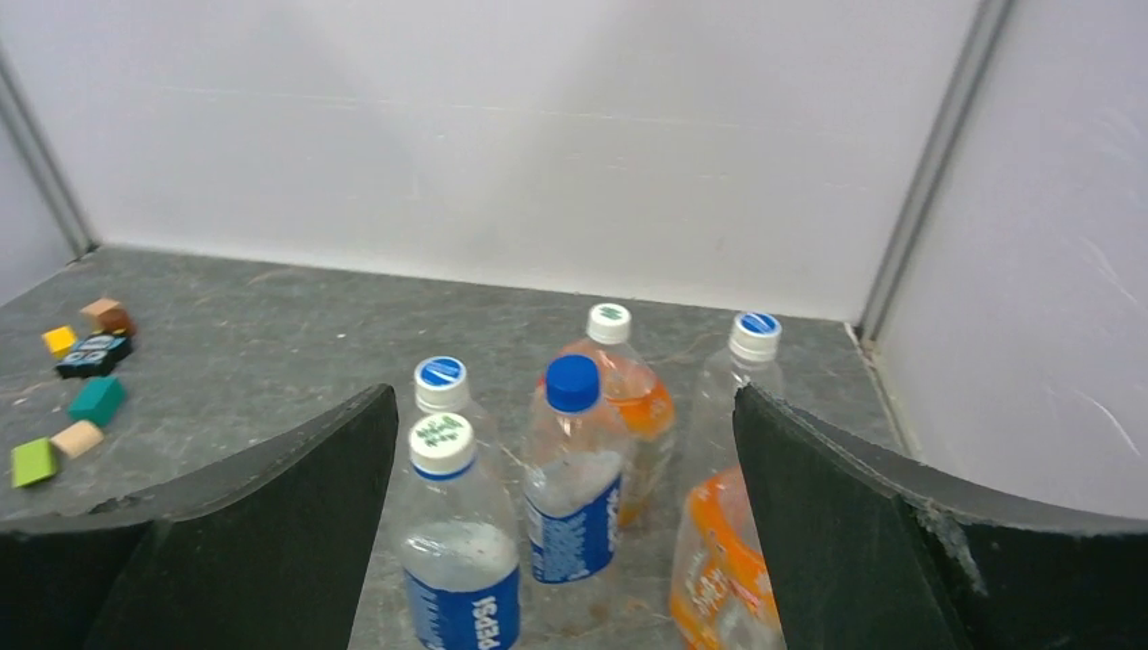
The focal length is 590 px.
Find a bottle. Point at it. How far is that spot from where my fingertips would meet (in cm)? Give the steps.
Where the fingertips would meet: at (564, 393), depth ≈ 15.0 cm
Bottle: at (456, 527), depth ≈ 29.7 cm
Ahead = object depth - fingertip depth = 29.7 - 15.0 = 14.7 cm
Right of the fingertips ≈ -5.6 cm
Down from the fingertips ≈ 8.5 cm
Total distance = √(ahead² + right² + down²) = √(14.7² + (-5.6)² + 8.5²) = 17.9 cm
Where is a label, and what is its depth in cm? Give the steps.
Location: (465, 619)
Opposite edges: (412, 613), (518, 608)
Apparent size = √((518 - 412)² + (613 - 608)²) = 106 px
Physical size ≈ 6.2 cm
Depth = focal length × physical size / apparent size = 590 × 6.2 / 106 = 34.5 cm
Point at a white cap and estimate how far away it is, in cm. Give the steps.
Location: (754, 335)
Opposite edges: (749, 361), (759, 313)
Apparent size = √((759 - 749)² + (361 - 313)²) = 49 px
Physical size ≈ 3.3 cm
Depth = focal length × physical size / apparent size = 590 × 3.3 / 49 = 39.7 cm
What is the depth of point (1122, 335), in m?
0.390
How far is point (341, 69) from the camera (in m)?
0.714
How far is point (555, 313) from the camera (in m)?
0.766
